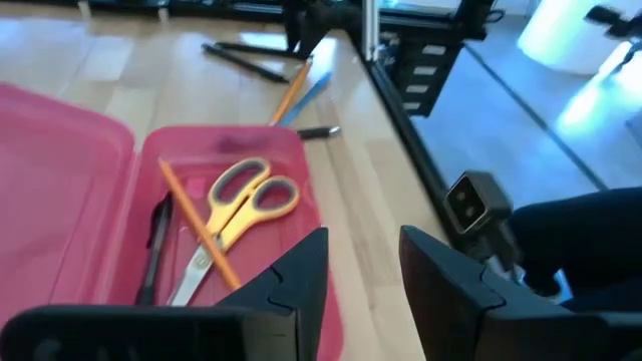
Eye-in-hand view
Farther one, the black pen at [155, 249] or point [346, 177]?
point [346, 177]

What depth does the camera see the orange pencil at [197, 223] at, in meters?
0.25

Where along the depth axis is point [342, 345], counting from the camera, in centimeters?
22

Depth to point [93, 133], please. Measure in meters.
0.26

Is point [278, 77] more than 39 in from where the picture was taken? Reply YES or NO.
NO.

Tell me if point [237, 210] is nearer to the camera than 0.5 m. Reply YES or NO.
YES.

